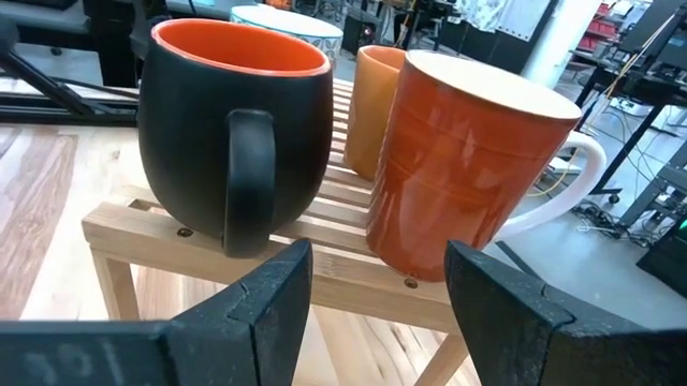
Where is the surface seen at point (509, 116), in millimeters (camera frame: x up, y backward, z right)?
(35, -154, 72)

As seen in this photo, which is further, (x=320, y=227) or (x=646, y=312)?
(x=646, y=312)

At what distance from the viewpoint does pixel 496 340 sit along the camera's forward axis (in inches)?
3.00

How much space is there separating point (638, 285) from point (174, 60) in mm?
2627

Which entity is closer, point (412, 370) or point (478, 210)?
point (478, 210)

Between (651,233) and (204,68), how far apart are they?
333.3 centimetres

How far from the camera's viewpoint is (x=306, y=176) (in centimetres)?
19.1

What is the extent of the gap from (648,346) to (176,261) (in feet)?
0.74

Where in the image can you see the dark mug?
[232, 128]

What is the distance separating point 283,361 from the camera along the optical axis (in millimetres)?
77

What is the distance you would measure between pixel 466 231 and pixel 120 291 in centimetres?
24.3

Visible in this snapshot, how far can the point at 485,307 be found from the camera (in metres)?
0.08

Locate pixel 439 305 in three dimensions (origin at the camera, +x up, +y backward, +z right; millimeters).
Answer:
(-70, -219, 58)

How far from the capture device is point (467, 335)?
0.09 m

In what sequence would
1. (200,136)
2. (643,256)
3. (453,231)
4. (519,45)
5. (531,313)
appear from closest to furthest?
(531,313)
(200,136)
(453,231)
(643,256)
(519,45)

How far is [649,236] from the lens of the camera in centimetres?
251.1

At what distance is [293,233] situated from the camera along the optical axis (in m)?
0.24

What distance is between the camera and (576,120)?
0.550ft
